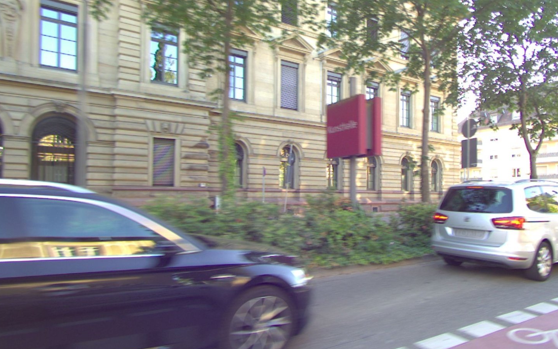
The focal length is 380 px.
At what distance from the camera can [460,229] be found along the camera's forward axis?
6.54 meters

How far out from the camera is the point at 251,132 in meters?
21.3

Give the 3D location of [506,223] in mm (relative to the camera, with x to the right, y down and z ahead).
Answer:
(3721, 766, 5979)

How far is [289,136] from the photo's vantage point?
22.7 m

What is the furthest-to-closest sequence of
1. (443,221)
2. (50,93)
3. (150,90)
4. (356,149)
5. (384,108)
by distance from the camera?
(384,108), (150,90), (50,93), (356,149), (443,221)

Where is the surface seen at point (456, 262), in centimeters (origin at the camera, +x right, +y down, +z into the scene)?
(369, 176, 764)

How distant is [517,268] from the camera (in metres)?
7.00

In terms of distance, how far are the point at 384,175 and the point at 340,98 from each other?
19.1m

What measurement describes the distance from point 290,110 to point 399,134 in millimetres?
9401

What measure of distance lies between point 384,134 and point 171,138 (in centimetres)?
1514

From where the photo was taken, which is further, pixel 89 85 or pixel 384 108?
pixel 384 108

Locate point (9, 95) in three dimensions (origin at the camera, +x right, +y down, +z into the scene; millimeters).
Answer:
(-10281, -2896, 15293)

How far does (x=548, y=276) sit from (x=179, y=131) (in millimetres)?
15621

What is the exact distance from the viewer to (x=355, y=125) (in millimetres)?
8232

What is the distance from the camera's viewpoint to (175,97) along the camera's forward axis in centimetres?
1803

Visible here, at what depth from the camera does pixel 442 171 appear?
30.1m

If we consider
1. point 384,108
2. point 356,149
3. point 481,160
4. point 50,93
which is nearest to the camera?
point 356,149

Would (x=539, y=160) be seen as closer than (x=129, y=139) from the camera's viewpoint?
No

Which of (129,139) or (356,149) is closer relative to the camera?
(356,149)

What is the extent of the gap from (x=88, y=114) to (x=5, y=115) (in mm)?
2798

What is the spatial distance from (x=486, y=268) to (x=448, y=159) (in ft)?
84.5

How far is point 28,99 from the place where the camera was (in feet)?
51.1

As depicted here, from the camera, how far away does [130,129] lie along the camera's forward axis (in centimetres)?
1722
